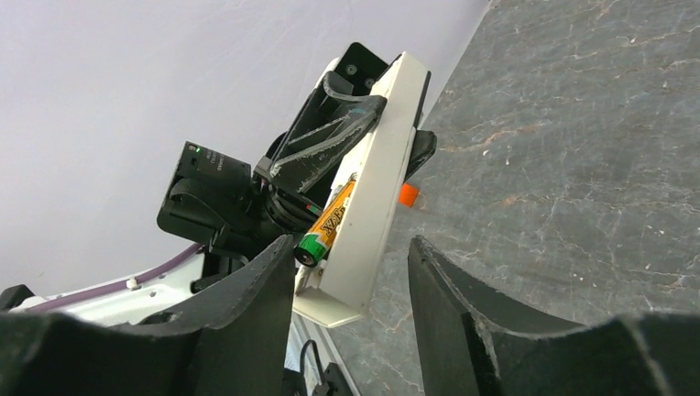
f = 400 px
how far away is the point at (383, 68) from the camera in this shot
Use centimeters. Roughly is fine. 32 centimeters
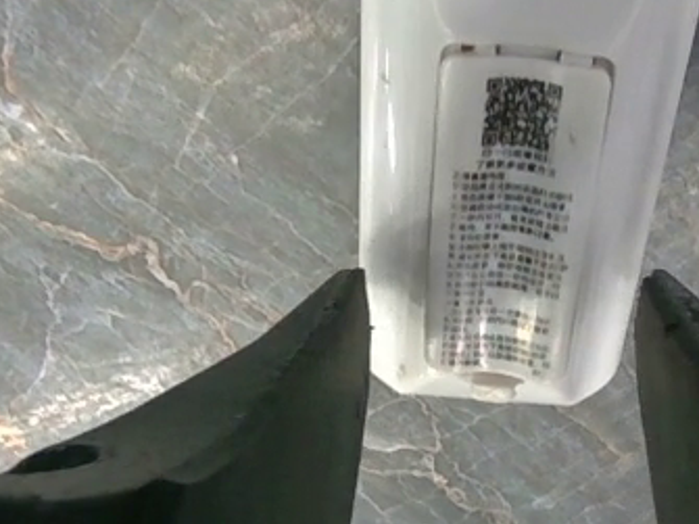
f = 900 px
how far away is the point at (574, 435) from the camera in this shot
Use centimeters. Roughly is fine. 20 centimeters
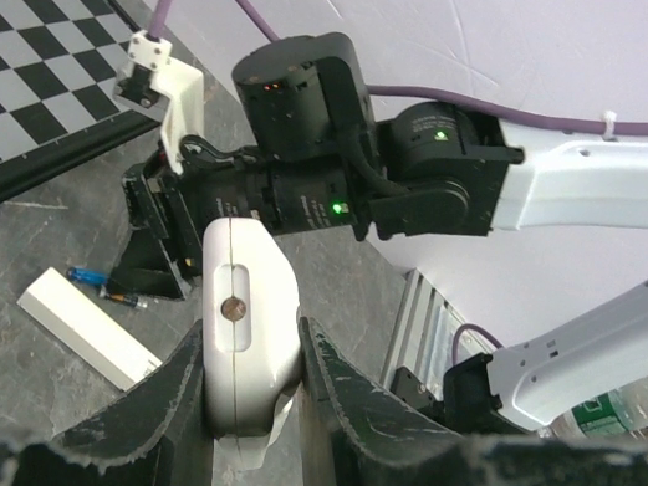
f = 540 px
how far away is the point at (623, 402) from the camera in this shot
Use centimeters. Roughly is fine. 78 centimeters
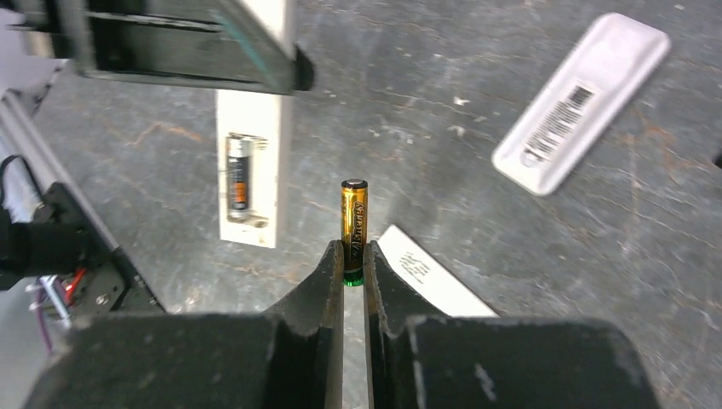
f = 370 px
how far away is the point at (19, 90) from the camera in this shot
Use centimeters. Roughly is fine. 56 centimeters
